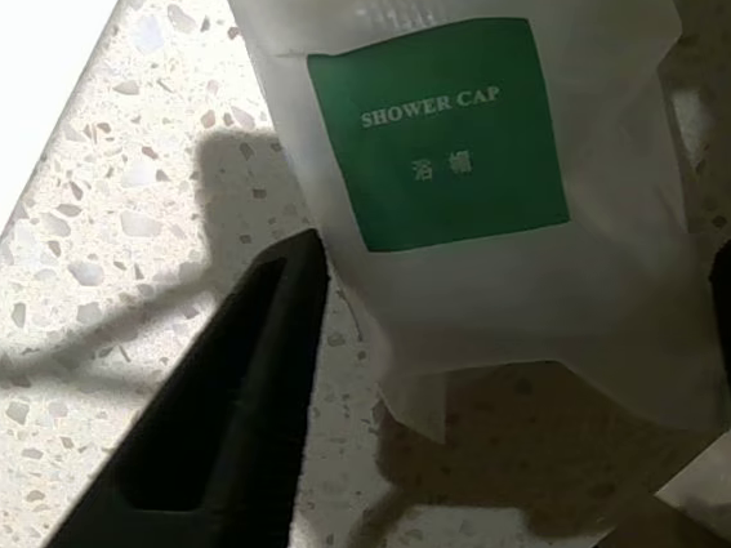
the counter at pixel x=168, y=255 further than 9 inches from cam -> no
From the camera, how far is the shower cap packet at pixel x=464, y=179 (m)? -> 0.11 meters
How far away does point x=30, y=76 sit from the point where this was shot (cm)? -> 27 centimeters
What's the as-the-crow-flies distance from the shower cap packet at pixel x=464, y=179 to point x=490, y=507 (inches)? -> 3 inches
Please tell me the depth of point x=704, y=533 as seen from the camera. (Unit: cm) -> 124 centimeters
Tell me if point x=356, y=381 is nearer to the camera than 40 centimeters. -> yes
